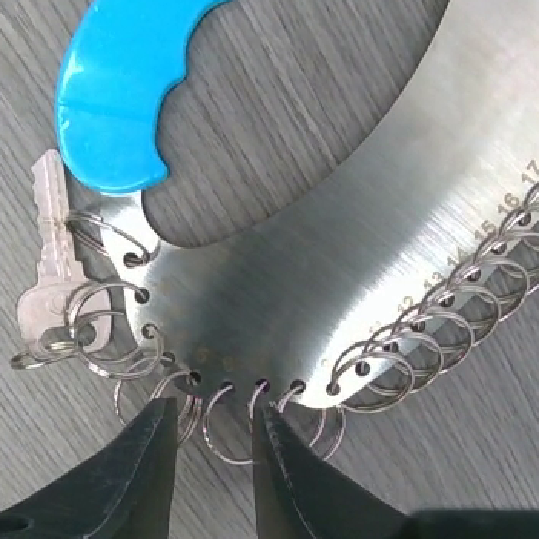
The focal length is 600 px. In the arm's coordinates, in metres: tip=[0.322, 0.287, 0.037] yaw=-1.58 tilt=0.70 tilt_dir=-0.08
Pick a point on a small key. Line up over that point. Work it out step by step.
Small key: at (43, 303)
Where the gripper would land: (207, 396)
Gap right in the picture ≈ -0.044 m
Gap up in the picture ≈ 0.027 m
Picture right, in the arm's axes = (cos(yaw), sin(yaw)) = (cos(-1.58), sin(-1.58)) = (-0.009, -1.000)
Picture up, in the arm's axes = (-sin(yaw), cos(yaw)) = (1.000, -0.009)
Move = gap right × picture right + gap up × picture up = -0.044 × (-0.009, -1.000) + 0.027 × (1.000, -0.009) = (0.027, 0.044) m
Target = tip + move = (0.322, 0.287) + (0.027, 0.044) = (0.349, 0.331) m
Distance to move = √(0.027² + 0.044²) = 0.052 m
Lined up before the move (within 0.02 m)? 0.052 ≥ 0.02, so no
